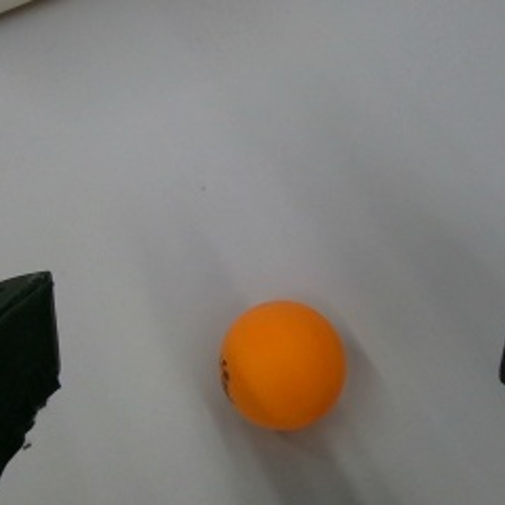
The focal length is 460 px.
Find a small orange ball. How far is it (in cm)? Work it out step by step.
Pixel: (283, 367)
Opposite edges: (284, 301), (284, 430)
Span in the image = 430 - 301 = 129 px
Physical span: about 3.8 cm
Distance = focal length * physical span / span in the image = 460 * 3.8 / 129 = 13.6 cm
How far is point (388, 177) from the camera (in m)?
0.193
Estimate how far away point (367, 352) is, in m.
0.165
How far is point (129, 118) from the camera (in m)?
0.217
